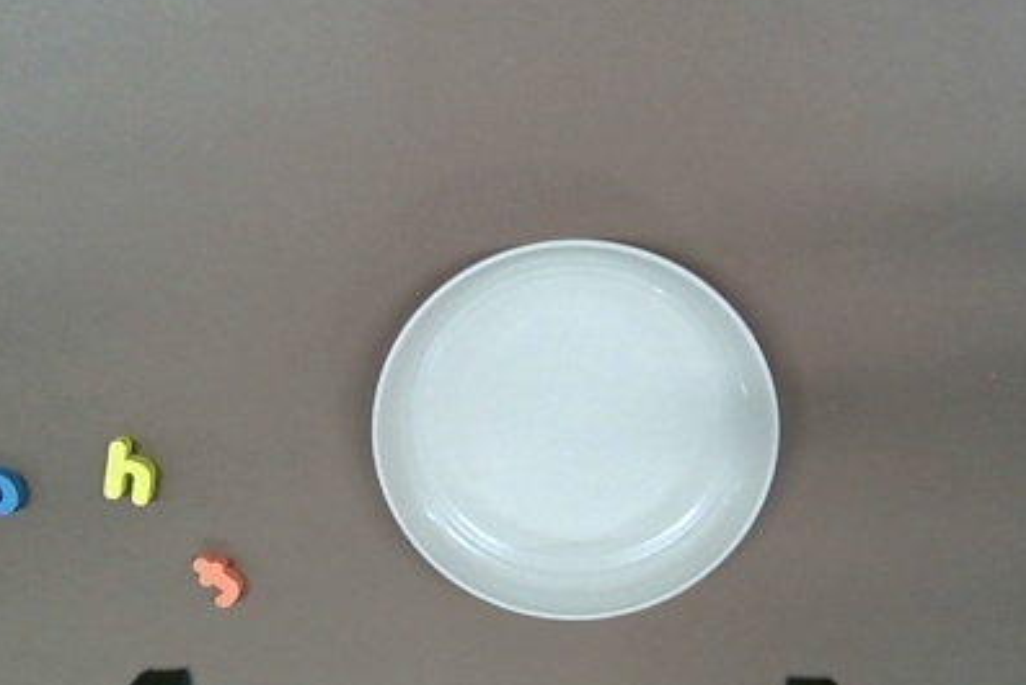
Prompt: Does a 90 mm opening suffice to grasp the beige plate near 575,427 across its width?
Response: no

